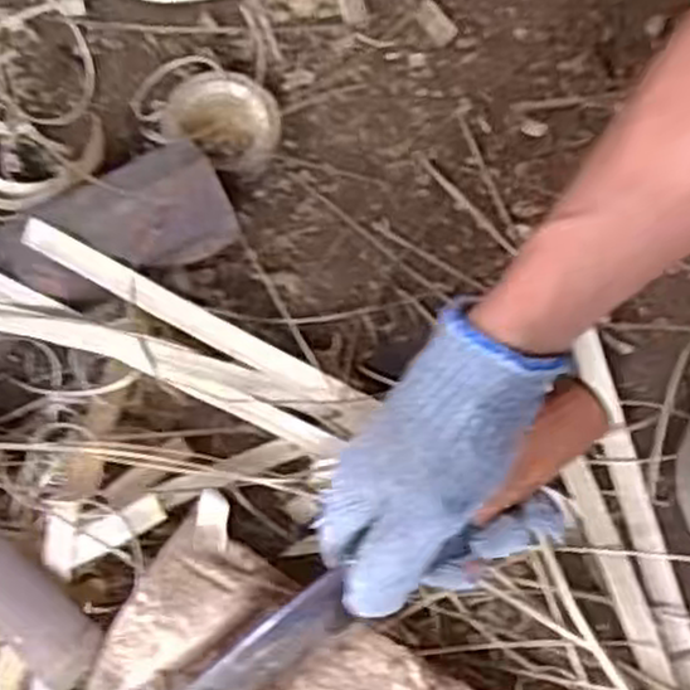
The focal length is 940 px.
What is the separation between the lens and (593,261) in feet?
1.317

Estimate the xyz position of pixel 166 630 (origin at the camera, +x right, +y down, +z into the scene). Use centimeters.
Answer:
(-9.0, 14.4, 45.1)

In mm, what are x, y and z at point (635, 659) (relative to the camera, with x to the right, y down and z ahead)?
(152, 167, 488)

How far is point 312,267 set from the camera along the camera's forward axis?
59.6 cm

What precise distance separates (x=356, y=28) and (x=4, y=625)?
44.7cm

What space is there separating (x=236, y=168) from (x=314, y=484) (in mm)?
214

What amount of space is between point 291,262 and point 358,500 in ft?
0.686

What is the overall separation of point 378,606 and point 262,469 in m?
0.138

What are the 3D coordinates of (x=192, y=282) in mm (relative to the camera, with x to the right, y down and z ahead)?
(-95, -36, 586)

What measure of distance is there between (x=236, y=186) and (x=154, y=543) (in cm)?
23.2

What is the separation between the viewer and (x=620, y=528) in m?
0.523

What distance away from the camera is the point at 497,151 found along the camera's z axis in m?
0.632

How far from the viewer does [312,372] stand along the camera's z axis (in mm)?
542

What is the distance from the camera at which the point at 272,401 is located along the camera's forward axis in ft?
1.755

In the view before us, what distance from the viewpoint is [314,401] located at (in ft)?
1.772

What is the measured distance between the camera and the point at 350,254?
1.970 ft

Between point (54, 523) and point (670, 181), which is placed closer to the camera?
point (670, 181)

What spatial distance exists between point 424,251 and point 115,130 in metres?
0.215

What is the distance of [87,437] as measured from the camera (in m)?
0.515

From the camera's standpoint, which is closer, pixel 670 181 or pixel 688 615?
pixel 670 181
